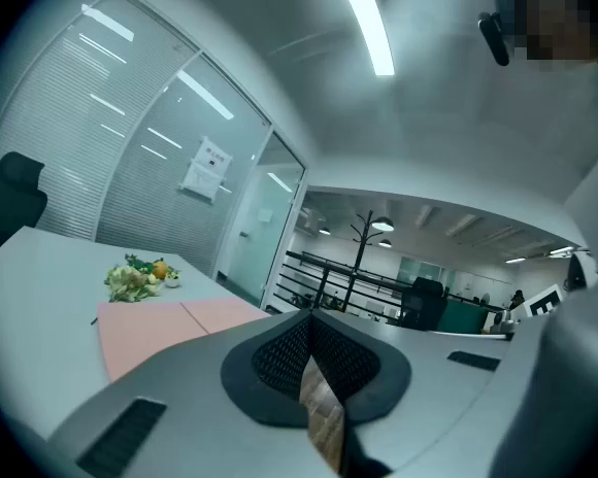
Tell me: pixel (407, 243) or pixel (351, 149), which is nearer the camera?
pixel (351, 149)
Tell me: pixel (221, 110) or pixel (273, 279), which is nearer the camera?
pixel (221, 110)
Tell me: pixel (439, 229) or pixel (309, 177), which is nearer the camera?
pixel (309, 177)
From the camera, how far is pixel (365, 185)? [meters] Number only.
2.05
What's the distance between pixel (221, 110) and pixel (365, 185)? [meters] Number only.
1.97
